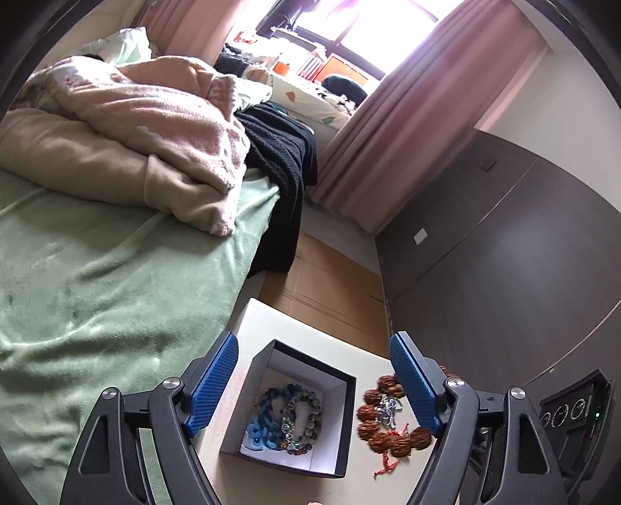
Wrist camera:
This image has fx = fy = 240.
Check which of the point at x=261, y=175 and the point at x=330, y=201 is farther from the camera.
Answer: point at x=330, y=201
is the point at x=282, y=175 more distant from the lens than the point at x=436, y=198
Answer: No
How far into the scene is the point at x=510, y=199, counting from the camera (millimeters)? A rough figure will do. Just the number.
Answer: 764
